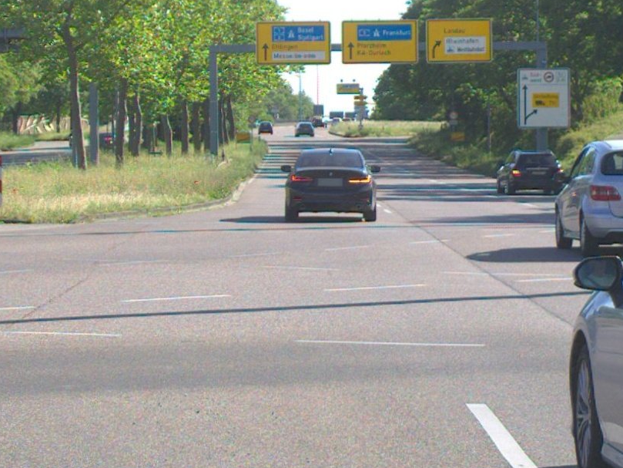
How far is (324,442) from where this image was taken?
1376cm

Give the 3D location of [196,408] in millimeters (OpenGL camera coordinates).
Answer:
(-676, -1014, -15512)

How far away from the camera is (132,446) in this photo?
44.2 feet

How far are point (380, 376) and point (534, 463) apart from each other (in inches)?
182

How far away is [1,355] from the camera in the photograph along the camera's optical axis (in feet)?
62.2

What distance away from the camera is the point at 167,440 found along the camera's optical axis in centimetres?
1371

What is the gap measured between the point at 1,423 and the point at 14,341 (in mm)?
5876

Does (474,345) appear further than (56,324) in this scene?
No

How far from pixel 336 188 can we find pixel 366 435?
3706 cm

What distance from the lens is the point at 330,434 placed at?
46.3 feet

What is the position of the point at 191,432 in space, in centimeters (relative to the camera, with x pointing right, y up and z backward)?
(-64, -106, -1415)

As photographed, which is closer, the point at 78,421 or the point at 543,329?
the point at 78,421

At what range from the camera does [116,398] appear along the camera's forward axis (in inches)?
626

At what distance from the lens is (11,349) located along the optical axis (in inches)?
770

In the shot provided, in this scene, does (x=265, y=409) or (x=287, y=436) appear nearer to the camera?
(x=287, y=436)

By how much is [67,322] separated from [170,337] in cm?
196

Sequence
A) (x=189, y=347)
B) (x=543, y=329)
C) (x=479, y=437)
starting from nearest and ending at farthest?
(x=479, y=437) < (x=189, y=347) < (x=543, y=329)

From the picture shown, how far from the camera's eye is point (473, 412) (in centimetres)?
1526

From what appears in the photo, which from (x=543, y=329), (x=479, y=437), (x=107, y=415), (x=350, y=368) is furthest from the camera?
(x=543, y=329)

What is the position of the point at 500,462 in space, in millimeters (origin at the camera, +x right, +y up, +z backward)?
(923, -1115, -12988)

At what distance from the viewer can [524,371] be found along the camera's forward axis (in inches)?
722

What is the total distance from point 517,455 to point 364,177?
37767 millimetres

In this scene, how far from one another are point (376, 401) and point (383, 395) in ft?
1.03
